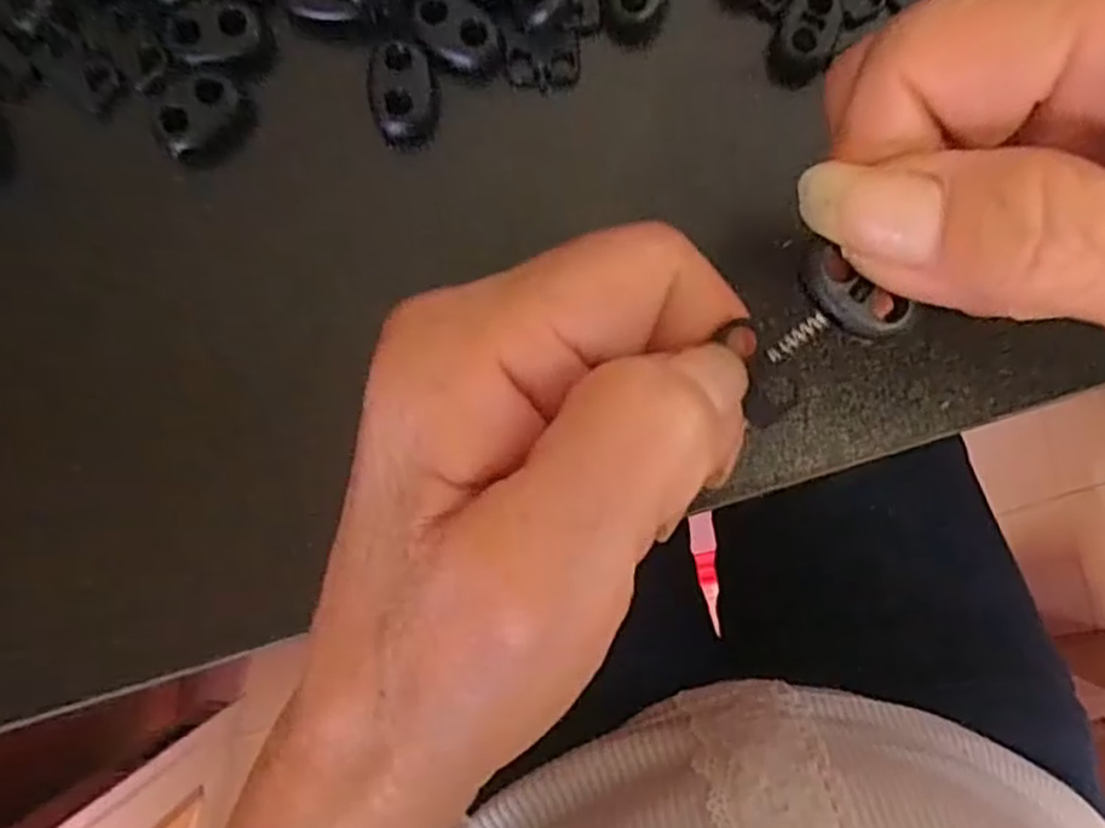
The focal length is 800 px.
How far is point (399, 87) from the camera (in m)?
0.183
